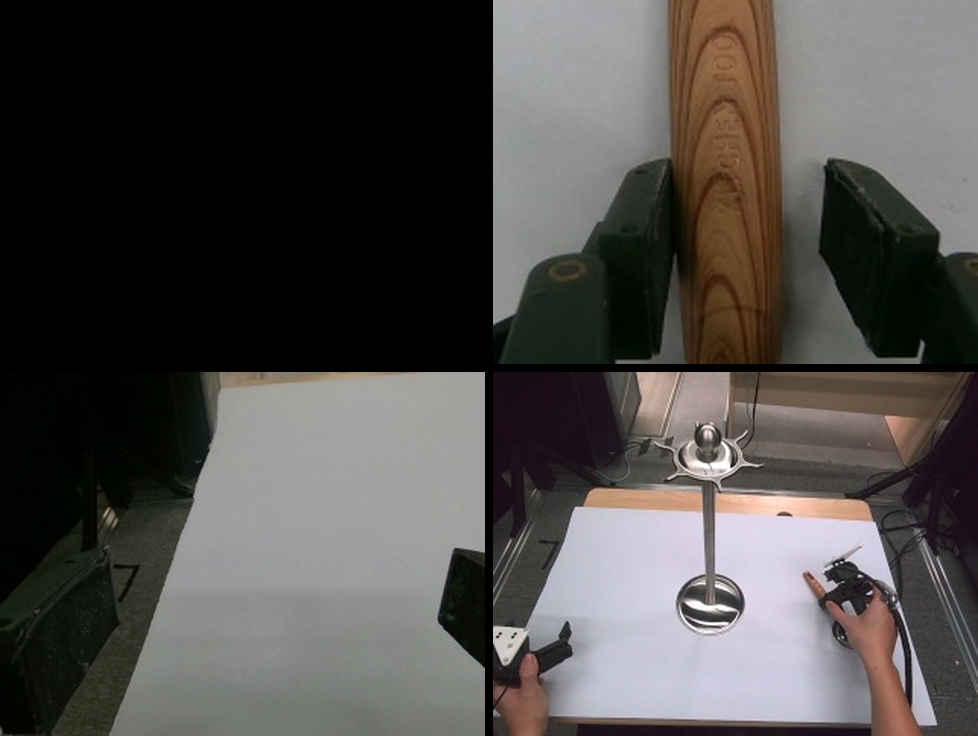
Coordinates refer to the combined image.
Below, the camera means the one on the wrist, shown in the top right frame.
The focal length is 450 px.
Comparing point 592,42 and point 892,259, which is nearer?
point 892,259

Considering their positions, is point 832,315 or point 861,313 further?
point 832,315

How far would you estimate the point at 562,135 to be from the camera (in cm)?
10.6

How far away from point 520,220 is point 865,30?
0.094 meters

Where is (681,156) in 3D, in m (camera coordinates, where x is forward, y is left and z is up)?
(0.087, 0.010, 0.005)

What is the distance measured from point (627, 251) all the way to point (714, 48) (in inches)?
1.75

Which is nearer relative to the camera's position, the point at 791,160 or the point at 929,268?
the point at 929,268

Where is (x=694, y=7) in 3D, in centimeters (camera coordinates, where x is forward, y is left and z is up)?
(8.8, 0.8, 3.5)

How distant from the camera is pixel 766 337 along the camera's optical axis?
0.091 metres

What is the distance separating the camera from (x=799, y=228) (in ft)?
0.358

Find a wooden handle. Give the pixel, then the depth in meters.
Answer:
(724, 141), 0.088 meters

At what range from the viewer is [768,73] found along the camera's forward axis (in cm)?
9.1

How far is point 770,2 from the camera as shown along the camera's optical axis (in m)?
0.094

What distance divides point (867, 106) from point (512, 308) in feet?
0.325

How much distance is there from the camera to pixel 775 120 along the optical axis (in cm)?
9.1

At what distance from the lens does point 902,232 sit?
0.067 m

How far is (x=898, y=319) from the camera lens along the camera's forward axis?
2.82 inches
